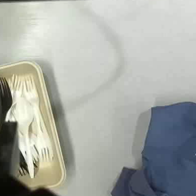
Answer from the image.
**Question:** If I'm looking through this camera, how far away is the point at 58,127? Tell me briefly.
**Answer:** Roughly 0.668 metres from the viewpoint.

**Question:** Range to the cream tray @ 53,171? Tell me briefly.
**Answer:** Roughly 0.655 metres from the viewpoint.

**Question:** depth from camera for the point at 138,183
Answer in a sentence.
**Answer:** The point at 138,183 sits about 0.628 metres away.

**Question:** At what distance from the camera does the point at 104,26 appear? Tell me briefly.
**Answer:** 0.638 metres, roughly.

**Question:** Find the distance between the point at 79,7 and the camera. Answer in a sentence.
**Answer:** Its depth is about 0.636 metres.

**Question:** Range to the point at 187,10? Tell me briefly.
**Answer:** Approximately 0.624 metres.

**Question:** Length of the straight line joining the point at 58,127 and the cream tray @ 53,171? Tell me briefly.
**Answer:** Approximately 0.078 metres.

